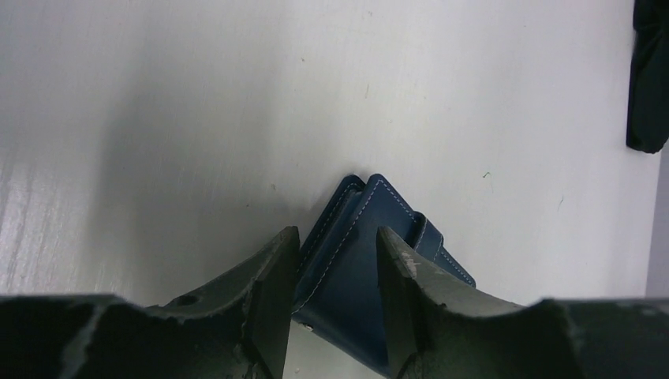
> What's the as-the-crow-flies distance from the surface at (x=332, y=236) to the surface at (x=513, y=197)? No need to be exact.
about 18 centimeters
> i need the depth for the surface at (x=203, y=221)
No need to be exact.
about 13 centimeters
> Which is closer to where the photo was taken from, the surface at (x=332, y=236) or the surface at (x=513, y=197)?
the surface at (x=332, y=236)
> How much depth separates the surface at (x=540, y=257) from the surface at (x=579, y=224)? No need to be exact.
about 5 centimeters
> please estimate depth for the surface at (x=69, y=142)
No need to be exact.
about 11 centimeters
